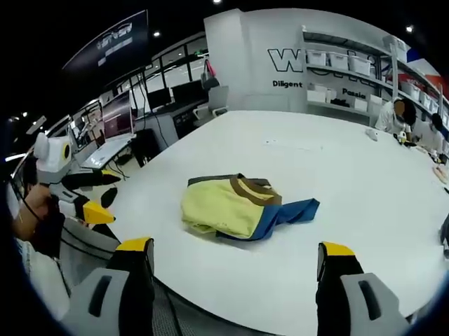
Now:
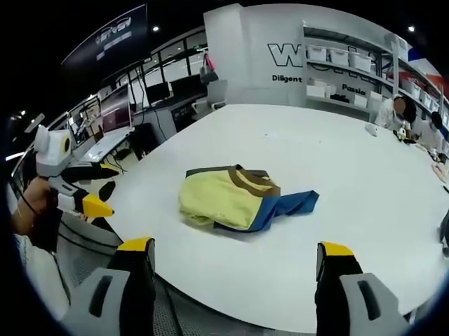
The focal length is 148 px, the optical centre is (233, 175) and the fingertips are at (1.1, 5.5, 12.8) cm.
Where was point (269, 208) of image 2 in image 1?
[270, 217]
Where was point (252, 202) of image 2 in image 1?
[254, 211]
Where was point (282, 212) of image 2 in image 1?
[283, 220]
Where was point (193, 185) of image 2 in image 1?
[195, 194]
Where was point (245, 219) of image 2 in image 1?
[247, 228]
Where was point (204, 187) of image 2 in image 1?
[206, 196]
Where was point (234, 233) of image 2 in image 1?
[236, 241]
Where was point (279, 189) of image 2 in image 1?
[280, 198]
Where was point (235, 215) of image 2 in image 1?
[237, 224]
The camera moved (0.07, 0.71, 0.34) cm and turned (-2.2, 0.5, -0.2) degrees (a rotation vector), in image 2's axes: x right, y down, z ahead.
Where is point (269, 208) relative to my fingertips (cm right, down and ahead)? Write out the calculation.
Same point in image 1: (270, 217)
Lens distortion: small
Without the rotation = (270, 217) rotated by (2.2, -0.5, 0.2) degrees = (268, 211)
Parallax in y = 211 − 208 = 3 px, too small to triangulate
Depth by eye ≈ 26.5 cm
Right of the camera ≈ 6.7 cm
Down from the camera ≈ 6.3 cm
Offset = (right, down, depth) − fingertips = (6.7, 6.3, 26.5) − (1.1, 5.5, 12.8) = (5.6, 0.8, 13.7) cm
If I closed now, would that point be between the fingertips? no
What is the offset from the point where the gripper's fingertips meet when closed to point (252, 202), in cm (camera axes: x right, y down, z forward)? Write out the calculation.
Same point in image 1: (254, 211)
Lens distortion: small
Without the rotation = (254, 211) rotated by (2.2, -0.5, 0.2) degrees = (252, 205)
Parallax in y = 205 − 202 = 3 px, too small to triangulate
Depth by eye ≈ 27.7 cm
Right of the camera ≈ 3.8 cm
Down from the camera ≈ 5.2 cm
Offset = (right, down, depth) − fingertips = (3.8, 5.2, 27.7) − (1.1, 5.5, 12.8) = (2.7, -0.3, 14.9) cm
If I closed now, would that point be between the fingertips? no
